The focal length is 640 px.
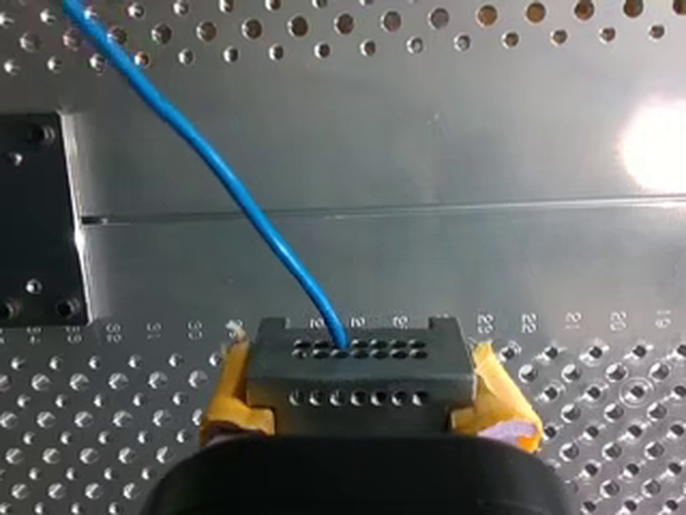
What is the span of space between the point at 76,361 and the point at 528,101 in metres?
0.247

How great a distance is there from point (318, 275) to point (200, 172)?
0.236 ft

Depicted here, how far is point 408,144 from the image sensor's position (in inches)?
11.34

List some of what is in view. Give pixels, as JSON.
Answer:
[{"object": "dark block", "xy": [363, 365]}, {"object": "cable", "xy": [234, 192]}]

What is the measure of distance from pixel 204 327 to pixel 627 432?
0.687ft

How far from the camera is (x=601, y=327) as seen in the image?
0.298 m

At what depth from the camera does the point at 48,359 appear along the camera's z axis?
32.2cm

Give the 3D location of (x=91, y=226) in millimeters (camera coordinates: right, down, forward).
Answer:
(-119, -15, 307)

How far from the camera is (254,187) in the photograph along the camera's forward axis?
0.975ft

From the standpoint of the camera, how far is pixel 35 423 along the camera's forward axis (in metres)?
0.329

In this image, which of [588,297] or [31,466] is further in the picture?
[31,466]

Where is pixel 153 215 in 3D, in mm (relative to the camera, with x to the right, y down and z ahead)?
(-89, -19, 303)

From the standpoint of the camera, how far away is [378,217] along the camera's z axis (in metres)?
0.296

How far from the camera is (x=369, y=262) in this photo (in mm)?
300

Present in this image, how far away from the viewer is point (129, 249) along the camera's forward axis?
30.8cm

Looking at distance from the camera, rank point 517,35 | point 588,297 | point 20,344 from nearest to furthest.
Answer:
1. point 517,35
2. point 588,297
3. point 20,344

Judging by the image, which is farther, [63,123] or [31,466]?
[31,466]

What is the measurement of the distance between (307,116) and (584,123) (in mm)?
120
